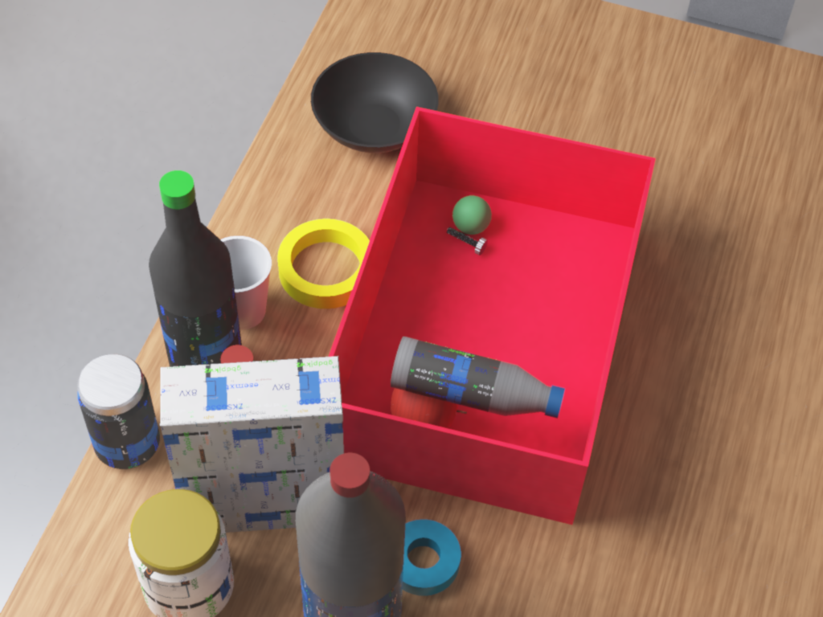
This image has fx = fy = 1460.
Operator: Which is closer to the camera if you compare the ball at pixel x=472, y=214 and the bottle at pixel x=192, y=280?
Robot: bottle
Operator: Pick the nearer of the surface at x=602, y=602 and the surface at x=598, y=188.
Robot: surface at x=602, y=602
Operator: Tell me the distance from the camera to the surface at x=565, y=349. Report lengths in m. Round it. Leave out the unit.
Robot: 1.5
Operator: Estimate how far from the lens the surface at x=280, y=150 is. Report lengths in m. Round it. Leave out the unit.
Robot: 1.7
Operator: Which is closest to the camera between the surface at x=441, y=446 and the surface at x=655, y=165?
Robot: surface at x=441, y=446
